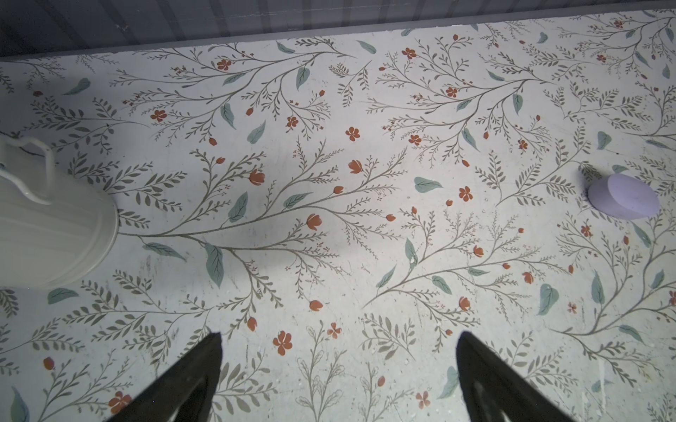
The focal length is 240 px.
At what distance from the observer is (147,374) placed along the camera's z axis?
0.648ft

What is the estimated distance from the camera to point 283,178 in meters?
0.26

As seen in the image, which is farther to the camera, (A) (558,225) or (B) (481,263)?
(A) (558,225)

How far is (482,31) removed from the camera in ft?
1.15

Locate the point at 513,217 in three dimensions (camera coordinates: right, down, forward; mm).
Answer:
(199, 8, 269)

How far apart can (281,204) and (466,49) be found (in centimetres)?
33.1

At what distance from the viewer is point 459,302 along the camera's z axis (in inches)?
9.33

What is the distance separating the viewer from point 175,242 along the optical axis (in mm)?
230

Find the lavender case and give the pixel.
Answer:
[623,197]

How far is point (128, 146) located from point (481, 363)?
0.34 meters

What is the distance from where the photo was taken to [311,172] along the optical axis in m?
0.26

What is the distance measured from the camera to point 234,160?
0.848 ft

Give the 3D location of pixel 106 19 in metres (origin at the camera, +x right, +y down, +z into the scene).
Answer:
(-0.274, -0.212, 0.280)

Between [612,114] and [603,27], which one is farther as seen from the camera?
[603,27]

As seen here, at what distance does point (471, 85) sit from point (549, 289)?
0.25 meters

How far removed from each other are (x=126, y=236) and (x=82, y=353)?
94mm

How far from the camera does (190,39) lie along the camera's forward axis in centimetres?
32.0

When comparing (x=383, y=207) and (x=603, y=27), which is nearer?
(x=383, y=207)
